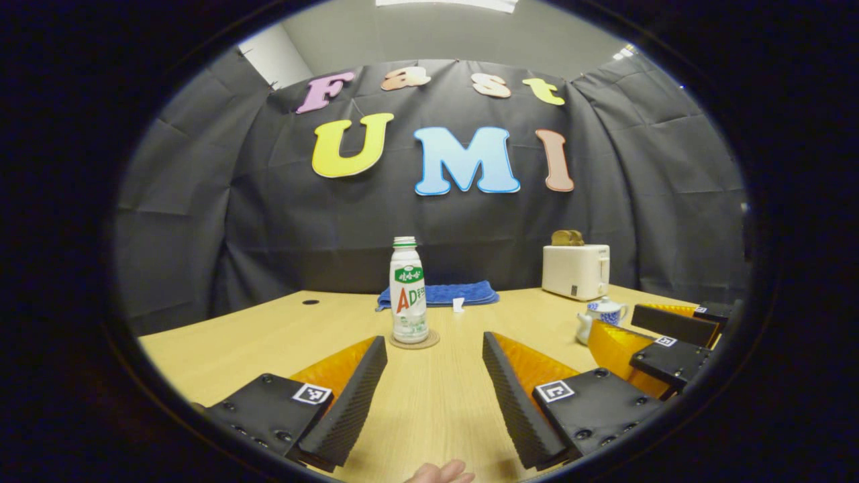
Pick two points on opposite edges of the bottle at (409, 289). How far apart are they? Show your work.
True size ≈ 5.9 cm
Edge pixels: (389, 292), (425, 288)
Size in pixels = √((425 − 389)² + (292 − 288)²) = 36 px
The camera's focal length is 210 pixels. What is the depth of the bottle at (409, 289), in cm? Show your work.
Distance from the camera = focal length × true size ÷ size in pixels = 210 × 5.9 ÷ 36 = 34.4 cm
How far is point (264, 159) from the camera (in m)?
0.73
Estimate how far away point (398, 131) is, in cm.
71.1
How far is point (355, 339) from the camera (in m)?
0.36
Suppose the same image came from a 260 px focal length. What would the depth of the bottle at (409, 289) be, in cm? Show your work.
Distance from the camera = focal length × true size ÷ size in pixels = 260 × 5.9 ÷ 36 = 42.6 cm
